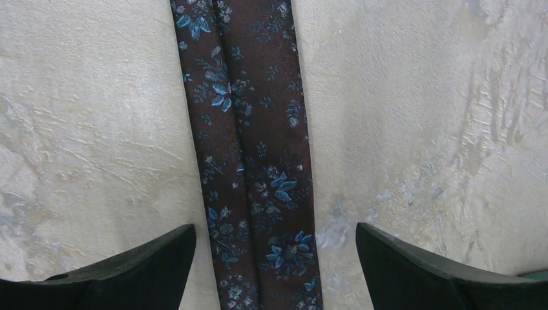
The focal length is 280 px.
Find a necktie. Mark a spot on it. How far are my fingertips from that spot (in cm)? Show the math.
Where the fingertips would meet: pixel (274, 227), depth ≈ 14.6 cm
Necktie: pixel (236, 43), depth ≈ 12.2 cm
Ahead = object depth - fingertip depth = 12.2 - 14.6 = -2.4 cm
Right of the fingertips ≈ -1.6 cm
Down from the fingertips ≈ -8.6 cm
Total distance = √(ahead² + right² + down²) = √((-2.4)² + (-1.6)² + (-8.6)²) = 9.1 cm
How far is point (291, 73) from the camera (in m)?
0.128
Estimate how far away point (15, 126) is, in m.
0.128
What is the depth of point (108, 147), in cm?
13.6
